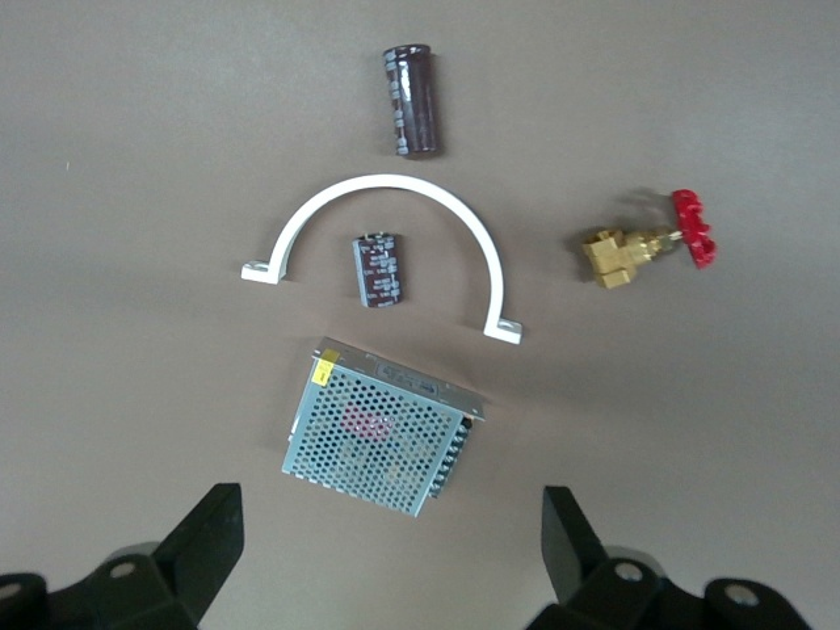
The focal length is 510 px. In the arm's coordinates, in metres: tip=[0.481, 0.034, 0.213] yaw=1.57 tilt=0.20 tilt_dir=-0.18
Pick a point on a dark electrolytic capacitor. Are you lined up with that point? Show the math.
Dark electrolytic capacitor: pixel (407, 62)
Spot straight below the gripper: (420, 320)
Error right in the picture ≈ -0.003 m
Error up in the picture ≈ 0.168 m
Picture right, in the arm's axes = (cos(yaw), sin(yaw)) = (cos(1.57), sin(1.57)) = (0.001, 1.000)
Picture up, in the arm's axes = (-sin(yaw), cos(yaw)) = (-1.000, 0.001)
Move = error right · picture right + error up · picture up = -0.003 · (0.001, 1.000) + 0.168 · (-1.000, 0.001) = (-0.168, -0.003) m
New position = tip + move = (0.481, 0.034) + (-0.168, -0.003) = (0.313, 0.031) m
Length of the move = √((-0.168)² + (-0.003)²) = 0.168 m
Lined up (within 0.02 m)? 0.168 ≥ 0.02, so no
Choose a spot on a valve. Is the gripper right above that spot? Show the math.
Valve: pixel (617, 252)
Spot straight below the gripper: (420, 320)
Error right in the picture ≈ 0.131 m
Error up in the picture ≈ 0.052 m
Picture right, in the arm's axes = (cos(yaw), sin(yaw)) = (cos(1.57), sin(1.57)) = (0.001, 1.000)
Picture up, in the arm's axes = (-sin(yaw), cos(yaw)) = (-1.000, 0.001)
Move = error right · picture right + error up · picture up = 0.131 · (0.001, 1.000) + 0.052 · (-1.000, 0.001) = (-0.052, 0.131) m
New position = tip + move = (0.481, 0.034) + (-0.052, 0.131) = (0.429, 0.165) m
Length of the move = √((-0.052)² + 0.131²) = 0.141 m
Lined up (within 0.02 m)? 0.141 ≥ 0.02, so no
